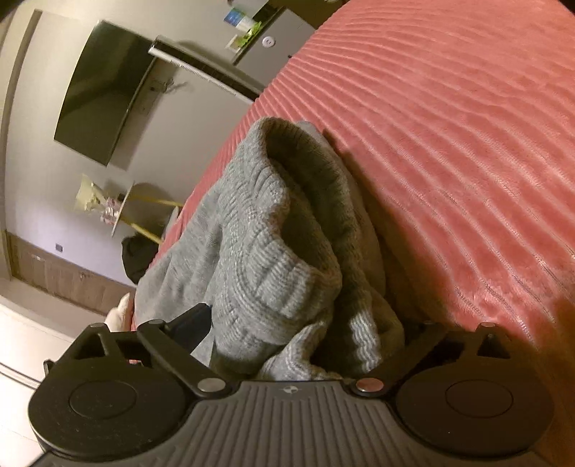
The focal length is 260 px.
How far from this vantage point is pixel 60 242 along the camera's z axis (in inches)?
77.78

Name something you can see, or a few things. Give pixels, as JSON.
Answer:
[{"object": "pants", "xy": [273, 252]}]

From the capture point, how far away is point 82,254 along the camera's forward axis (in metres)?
2.140

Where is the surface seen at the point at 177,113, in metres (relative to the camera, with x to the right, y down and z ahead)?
(-0.792, -0.920, 1.645)

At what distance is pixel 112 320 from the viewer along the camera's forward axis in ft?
2.329

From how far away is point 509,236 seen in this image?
3.53 inches

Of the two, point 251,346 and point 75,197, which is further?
point 75,197

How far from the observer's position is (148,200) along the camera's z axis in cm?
196.9

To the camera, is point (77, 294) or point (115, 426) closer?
point (115, 426)

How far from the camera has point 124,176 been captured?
183.6cm

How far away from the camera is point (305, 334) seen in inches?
3.52

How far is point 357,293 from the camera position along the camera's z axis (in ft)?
0.324

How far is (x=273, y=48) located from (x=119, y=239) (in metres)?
2.040

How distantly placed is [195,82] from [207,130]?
383 millimetres

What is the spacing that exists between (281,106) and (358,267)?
34.1cm

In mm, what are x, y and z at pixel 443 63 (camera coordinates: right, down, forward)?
(114, -134, 143)

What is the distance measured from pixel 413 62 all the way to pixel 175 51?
153.3 centimetres

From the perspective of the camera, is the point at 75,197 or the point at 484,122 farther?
the point at 75,197
